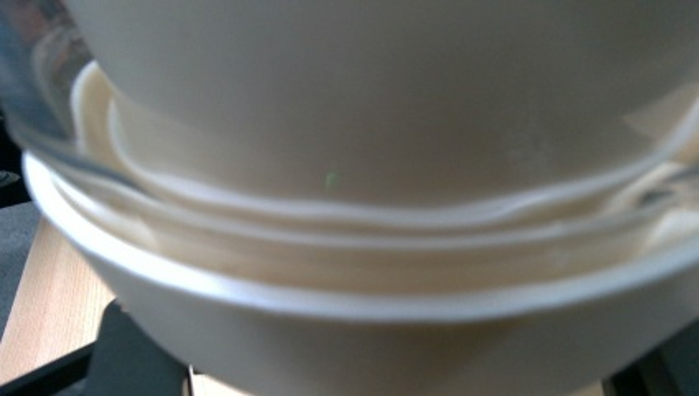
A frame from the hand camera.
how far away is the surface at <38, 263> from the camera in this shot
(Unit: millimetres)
291 mm
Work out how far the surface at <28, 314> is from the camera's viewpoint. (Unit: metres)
0.250 m
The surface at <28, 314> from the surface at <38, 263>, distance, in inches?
2.3 in
